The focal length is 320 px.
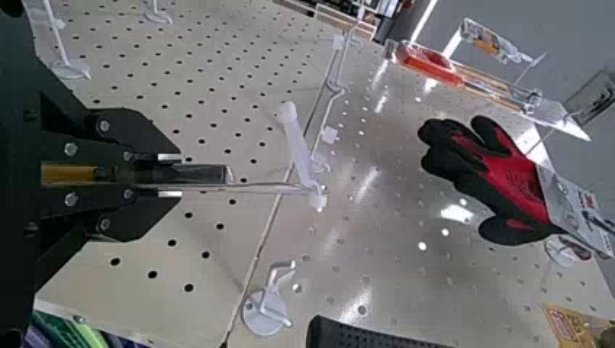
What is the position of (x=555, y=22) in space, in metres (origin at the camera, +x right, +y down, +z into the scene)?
(1.349, -0.841, 1.698)

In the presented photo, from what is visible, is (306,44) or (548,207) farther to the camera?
(306,44)

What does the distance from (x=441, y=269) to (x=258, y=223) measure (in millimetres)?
188

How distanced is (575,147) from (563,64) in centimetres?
47.1

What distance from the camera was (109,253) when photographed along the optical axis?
235mm

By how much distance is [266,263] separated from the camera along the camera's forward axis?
26.8 cm

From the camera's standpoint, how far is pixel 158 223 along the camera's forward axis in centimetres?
26.1

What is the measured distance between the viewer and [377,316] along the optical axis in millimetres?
264

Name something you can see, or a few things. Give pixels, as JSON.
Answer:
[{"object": "bare white hook", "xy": [297, 145]}]

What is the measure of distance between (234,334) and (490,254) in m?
0.285

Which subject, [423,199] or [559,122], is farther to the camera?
[559,122]

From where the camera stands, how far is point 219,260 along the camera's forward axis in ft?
0.843

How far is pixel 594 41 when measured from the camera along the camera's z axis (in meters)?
1.644

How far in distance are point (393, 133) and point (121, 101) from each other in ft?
1.107

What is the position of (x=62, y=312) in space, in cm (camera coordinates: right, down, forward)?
(-16.7, 9.3, 21.2)

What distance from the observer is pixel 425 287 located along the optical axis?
0.295m

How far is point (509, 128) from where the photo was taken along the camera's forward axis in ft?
1.821

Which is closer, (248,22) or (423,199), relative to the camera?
(423,199)
